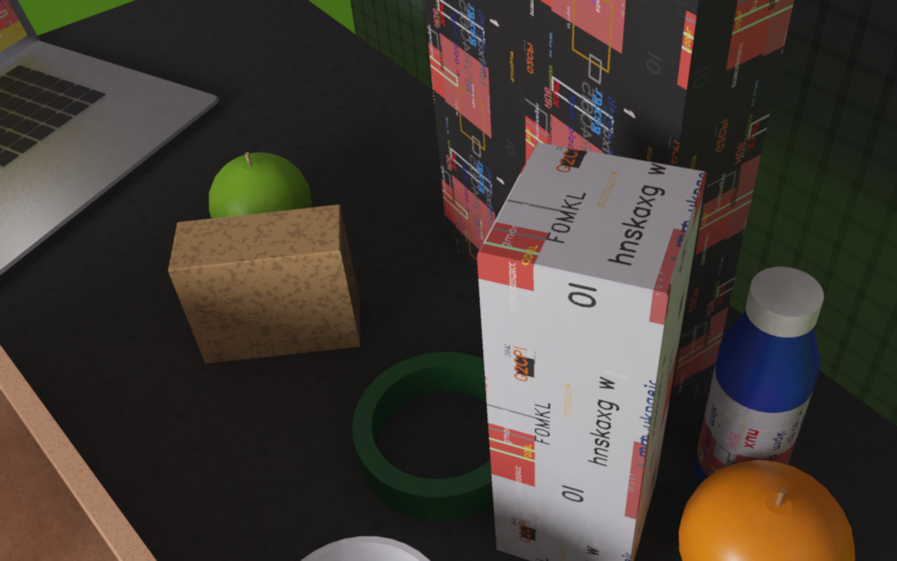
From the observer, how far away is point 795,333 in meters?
0.39

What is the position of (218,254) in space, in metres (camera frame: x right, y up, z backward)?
(-0.131, 0.015, -0.518)

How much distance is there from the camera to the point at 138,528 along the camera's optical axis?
0.49m

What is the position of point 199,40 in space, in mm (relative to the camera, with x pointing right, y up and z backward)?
(-236, 227, -859)

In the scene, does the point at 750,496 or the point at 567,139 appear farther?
the point at 567,139

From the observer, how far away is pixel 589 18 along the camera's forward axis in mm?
383

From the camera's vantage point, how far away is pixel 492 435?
39.4 cm

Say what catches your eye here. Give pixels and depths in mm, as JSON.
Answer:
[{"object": "bottle", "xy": [762, 374], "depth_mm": 402}]

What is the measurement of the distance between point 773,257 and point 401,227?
286 mm

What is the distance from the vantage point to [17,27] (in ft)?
2.75

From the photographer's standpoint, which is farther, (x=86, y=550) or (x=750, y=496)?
(x=86, y=550)

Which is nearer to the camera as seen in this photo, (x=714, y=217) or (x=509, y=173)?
(x=714, y=217)

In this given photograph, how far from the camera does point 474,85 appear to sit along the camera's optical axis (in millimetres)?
496

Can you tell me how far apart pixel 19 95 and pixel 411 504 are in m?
0.55

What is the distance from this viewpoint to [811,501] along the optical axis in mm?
398

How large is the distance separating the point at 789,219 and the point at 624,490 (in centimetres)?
35.2

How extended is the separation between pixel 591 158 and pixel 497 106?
0.469ft

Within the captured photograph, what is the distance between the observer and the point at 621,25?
36.7 cm
